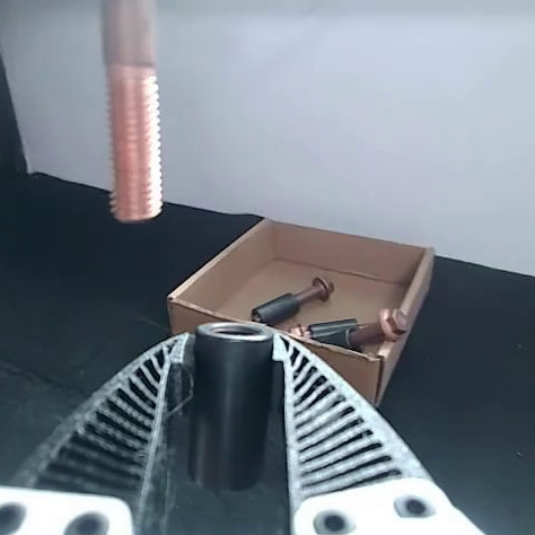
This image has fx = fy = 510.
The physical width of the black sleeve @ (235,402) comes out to 2 centimetres.
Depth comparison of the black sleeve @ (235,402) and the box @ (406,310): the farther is the box.
